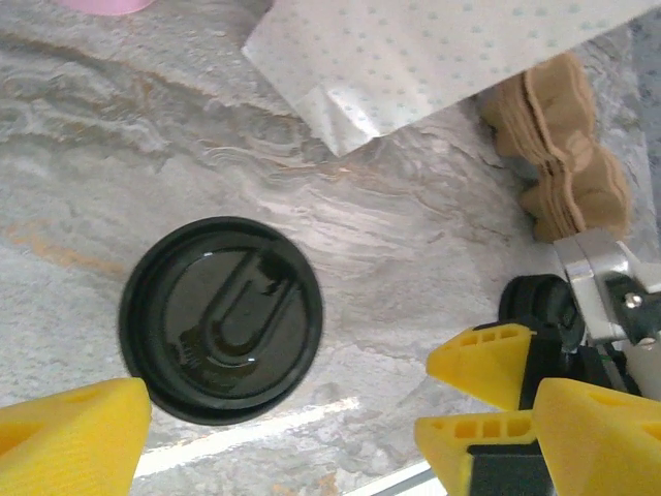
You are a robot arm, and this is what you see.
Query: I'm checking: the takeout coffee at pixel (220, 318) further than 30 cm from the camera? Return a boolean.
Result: False
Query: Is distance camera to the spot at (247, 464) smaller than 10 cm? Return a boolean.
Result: False
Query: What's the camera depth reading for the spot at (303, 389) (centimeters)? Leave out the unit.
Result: 30.7
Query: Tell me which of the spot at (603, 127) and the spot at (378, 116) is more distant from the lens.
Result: spot at (603, 127)
